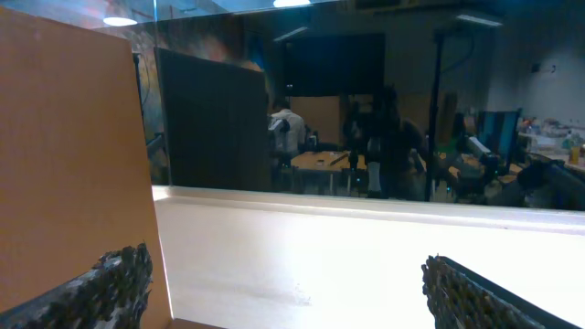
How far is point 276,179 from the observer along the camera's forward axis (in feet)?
2.966

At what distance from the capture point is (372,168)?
33.29 inches

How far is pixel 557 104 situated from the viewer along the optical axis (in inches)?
26.70

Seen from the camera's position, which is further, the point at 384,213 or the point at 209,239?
the point at 209,239

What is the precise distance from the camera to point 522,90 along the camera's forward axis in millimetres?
703

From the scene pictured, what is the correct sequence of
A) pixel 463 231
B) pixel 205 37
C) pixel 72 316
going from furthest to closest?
pixel 205 37 > pixel 463 231 > pixel 72 316

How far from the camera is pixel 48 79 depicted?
53.5 centimetres

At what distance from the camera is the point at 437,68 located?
2.511 ft

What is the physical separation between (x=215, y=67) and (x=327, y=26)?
33.4 centimetres

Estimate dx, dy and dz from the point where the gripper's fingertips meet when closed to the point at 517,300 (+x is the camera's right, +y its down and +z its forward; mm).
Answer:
(54, -2, -26)

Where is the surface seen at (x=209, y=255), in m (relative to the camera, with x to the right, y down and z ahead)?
(-0.218, 0.236, 0.776)

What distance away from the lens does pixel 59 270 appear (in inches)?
21.63

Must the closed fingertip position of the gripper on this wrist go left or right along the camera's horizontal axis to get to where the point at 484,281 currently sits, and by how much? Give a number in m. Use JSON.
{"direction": "right", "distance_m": 0.052}

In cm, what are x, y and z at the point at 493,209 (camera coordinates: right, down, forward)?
(41.8, 9.3, 61.5)

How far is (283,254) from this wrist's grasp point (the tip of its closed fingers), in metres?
0.651

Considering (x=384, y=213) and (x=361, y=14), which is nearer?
(x=384, y=213)

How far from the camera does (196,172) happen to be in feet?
2.736

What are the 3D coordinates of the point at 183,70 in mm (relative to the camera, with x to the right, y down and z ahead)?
(-300, -258, 808)

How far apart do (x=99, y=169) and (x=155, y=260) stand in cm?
29.3

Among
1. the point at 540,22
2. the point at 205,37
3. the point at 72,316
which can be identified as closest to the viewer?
the point at 72,316

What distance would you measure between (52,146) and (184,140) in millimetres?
317

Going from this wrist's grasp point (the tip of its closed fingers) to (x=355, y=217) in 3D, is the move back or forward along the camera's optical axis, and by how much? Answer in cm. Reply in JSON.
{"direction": "forward", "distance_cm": 56.3}

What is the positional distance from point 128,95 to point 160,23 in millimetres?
268

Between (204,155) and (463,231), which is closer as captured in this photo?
(463,231)

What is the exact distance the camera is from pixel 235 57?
2.800 feet

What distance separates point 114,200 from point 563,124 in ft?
3.473

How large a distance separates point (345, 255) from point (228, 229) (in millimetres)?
293
